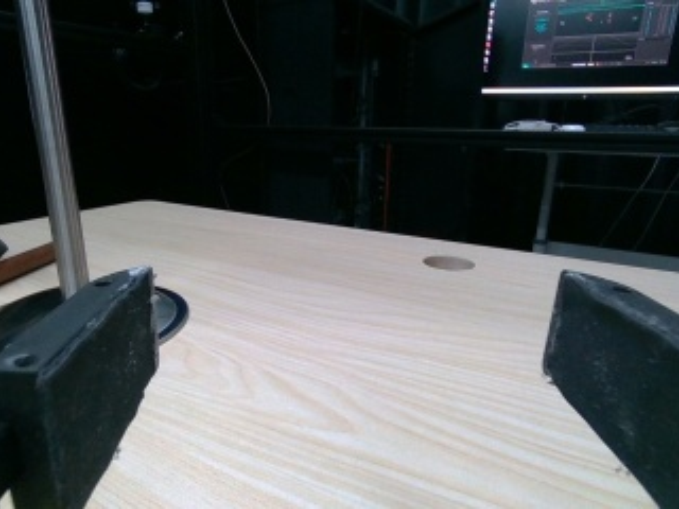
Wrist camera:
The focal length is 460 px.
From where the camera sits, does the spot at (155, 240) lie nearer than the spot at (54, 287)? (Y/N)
N
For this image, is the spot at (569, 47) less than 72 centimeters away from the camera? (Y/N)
N
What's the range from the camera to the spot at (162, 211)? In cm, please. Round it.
69 centimeters
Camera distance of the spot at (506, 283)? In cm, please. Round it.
41 centimeters
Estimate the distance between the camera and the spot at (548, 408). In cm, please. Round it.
23 centimeters
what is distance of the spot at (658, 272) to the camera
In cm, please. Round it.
45 centimeters
